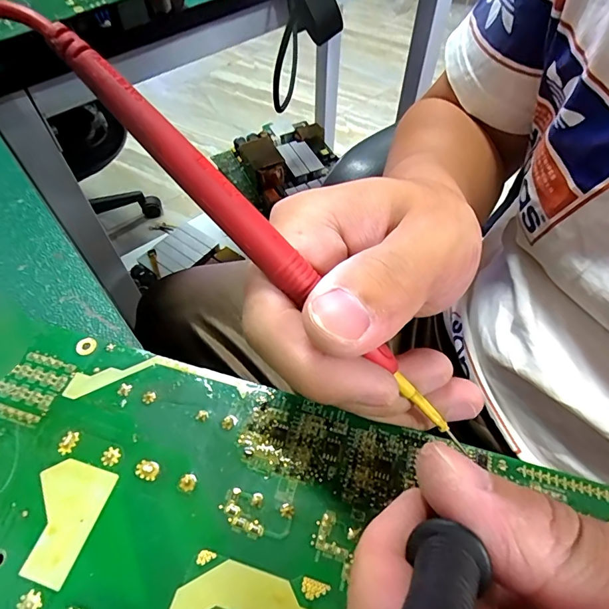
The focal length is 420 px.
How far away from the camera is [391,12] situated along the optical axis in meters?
1.955

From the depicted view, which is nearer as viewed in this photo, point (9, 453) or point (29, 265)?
point (9, 453)

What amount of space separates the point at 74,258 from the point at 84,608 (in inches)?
6.80

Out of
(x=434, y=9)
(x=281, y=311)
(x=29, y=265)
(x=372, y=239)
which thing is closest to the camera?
(x=281, y=311)

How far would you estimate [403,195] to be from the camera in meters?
0.142

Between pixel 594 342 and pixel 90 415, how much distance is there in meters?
0.297

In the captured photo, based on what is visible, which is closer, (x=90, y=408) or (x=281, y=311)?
(x=281, y=311)

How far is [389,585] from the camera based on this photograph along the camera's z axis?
75 mm

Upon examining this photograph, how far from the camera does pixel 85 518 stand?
13.0 cm

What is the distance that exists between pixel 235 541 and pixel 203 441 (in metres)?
0.033

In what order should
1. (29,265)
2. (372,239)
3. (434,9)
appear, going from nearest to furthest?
1. (372,239)
2. (29,265)
3. (434,9)

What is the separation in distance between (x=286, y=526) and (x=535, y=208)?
253 millimetres

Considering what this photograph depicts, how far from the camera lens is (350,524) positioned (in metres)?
0.129

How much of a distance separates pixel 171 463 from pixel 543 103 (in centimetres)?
29.2

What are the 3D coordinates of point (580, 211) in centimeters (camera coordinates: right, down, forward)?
(16.1, -5.5, 24.7)

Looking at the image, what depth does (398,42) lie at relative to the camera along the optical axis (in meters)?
2.007

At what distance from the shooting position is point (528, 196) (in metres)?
0.285

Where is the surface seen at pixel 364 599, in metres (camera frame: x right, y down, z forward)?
(0.011, 0.053, 0.075)

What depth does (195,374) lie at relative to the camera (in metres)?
0.157

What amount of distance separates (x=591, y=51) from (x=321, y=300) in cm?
21.6

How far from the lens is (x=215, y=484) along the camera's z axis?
136 mm

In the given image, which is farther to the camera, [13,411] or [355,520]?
[13,411]

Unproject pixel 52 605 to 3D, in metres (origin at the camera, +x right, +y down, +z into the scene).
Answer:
(-0.070, 0.084, 0.118)
